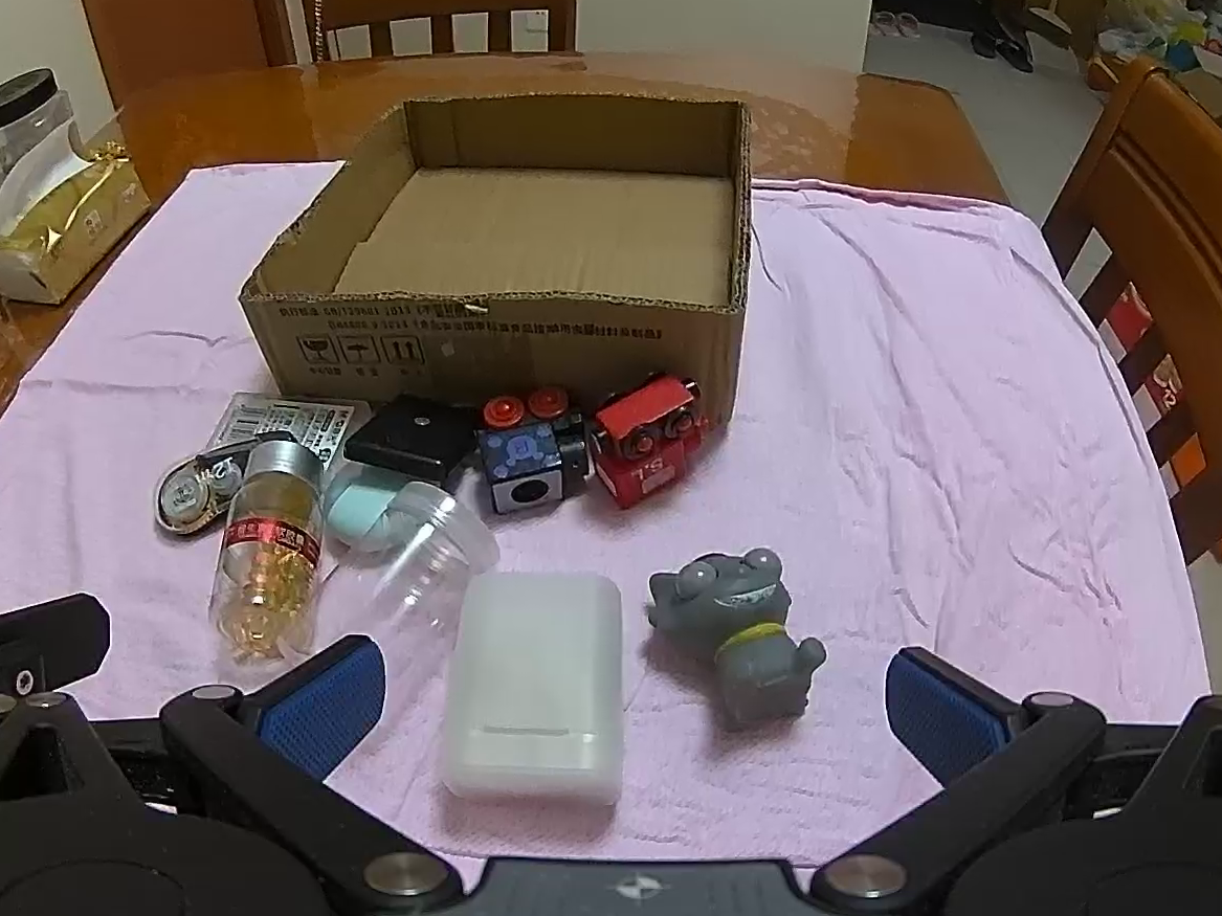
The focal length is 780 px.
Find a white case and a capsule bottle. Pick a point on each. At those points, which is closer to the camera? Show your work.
White case: at (536, 687), depth ≈ 26.5 cm
Capsule bottle: at (269, 561), depth ≈ 30.2 cm
Depths: 26.5 < 30.2
Answer: white case
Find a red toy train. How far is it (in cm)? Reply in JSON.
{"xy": [649, 451], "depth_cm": 34.5}
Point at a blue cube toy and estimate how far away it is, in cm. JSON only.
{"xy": [530, 463], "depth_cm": 34.7}
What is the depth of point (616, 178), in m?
0.53
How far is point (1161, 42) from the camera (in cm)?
245.2
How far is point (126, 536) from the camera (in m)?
0.35
